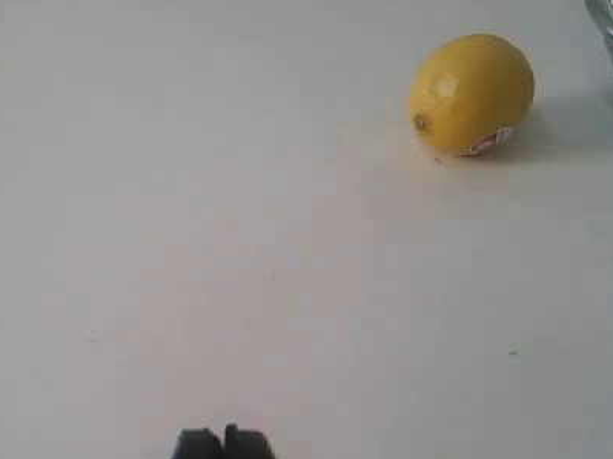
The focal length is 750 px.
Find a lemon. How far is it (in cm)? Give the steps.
Location: (473, 95)
Opposite edges: (442, 47), (499, 141)
Size in pixels = √((499 - 442)² + (141 - 47)²) = 110 px
Actual size ≈ 5.5 cm
Distance = focal length × actual size / size in pixels = 750 × 5.5 / 110 = 37.5 cm
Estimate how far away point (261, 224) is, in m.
0.375
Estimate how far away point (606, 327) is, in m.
0.300
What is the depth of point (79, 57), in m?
0.551
